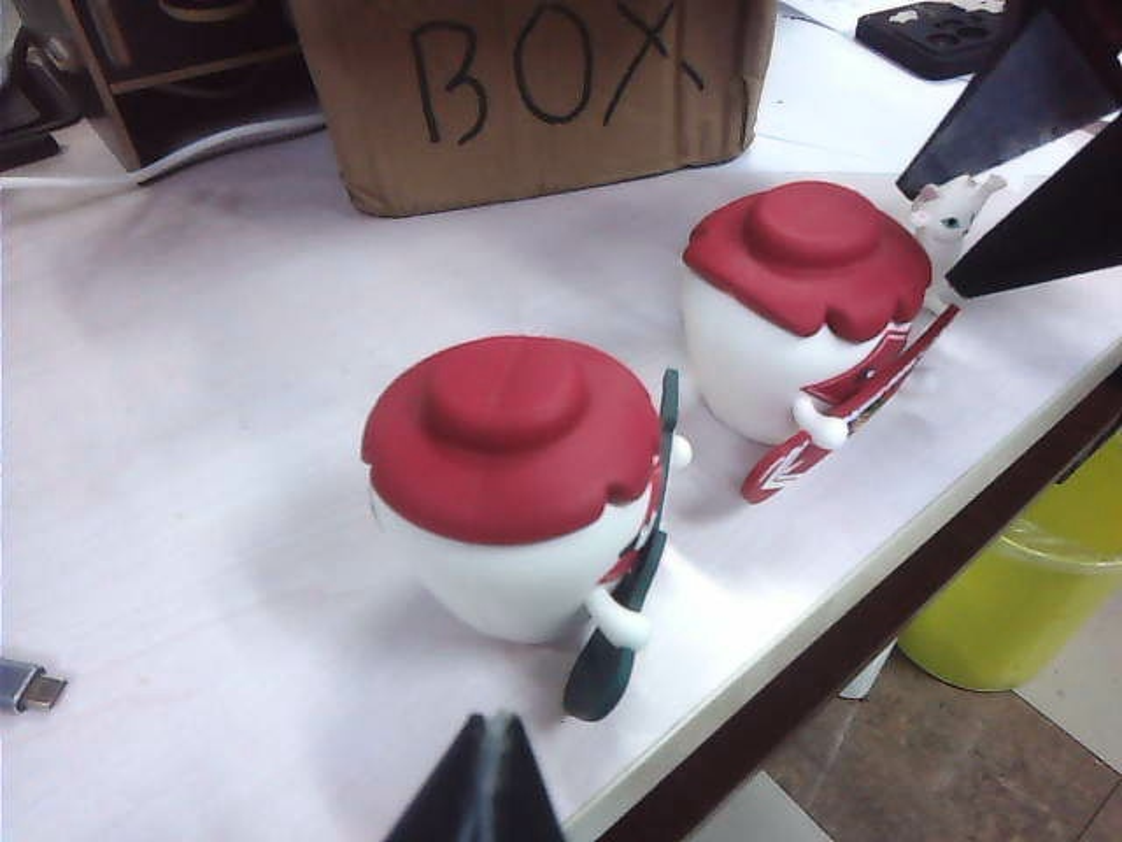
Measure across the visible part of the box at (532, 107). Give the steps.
Real size ≈ 19.1 cm
Endpoints: (325, 107), (756, 107)
Size in the image = 756 - 325 = 431 px
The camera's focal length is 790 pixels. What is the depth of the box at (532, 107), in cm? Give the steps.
Distance from the camera = focal length * real size / size in the image = 790 * 19.1 / 431 = 35.0 cm
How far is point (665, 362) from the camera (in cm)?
28.4
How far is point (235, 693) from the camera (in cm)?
20.0
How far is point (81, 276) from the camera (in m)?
0.331
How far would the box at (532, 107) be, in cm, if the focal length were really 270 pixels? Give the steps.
Distance from the camera = focal length * real size / size in the image = 270 * 19.1 / 431 = 12.0 cm
